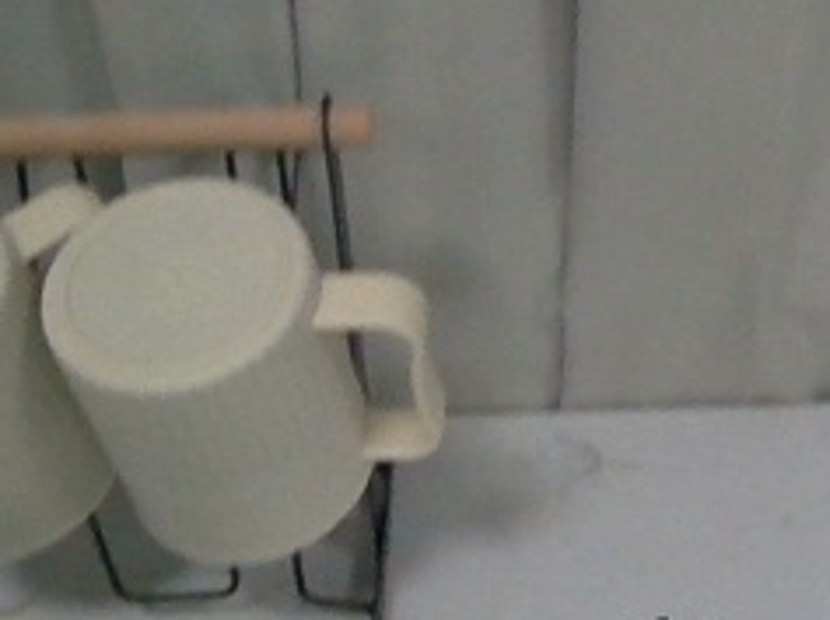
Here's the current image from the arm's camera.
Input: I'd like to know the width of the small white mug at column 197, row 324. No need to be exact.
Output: 9 centimeters
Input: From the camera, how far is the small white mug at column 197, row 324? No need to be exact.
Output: 37 centimeters
